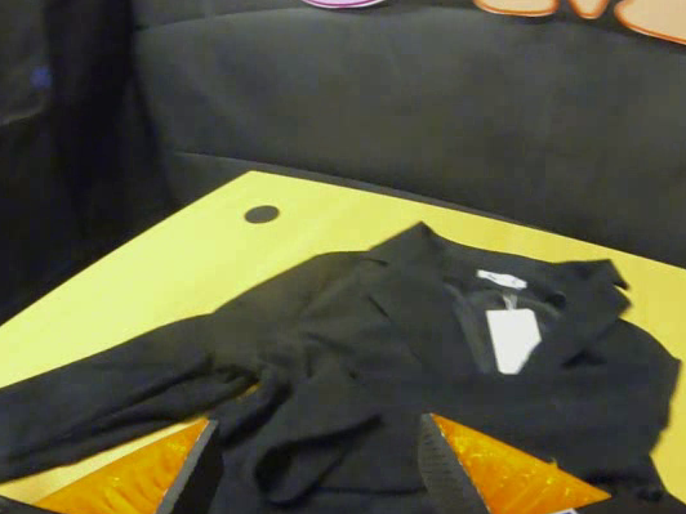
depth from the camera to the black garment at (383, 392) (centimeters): 32.2
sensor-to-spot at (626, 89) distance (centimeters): 47.7
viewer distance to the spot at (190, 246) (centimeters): 56.2
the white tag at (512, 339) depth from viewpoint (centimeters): 37.3
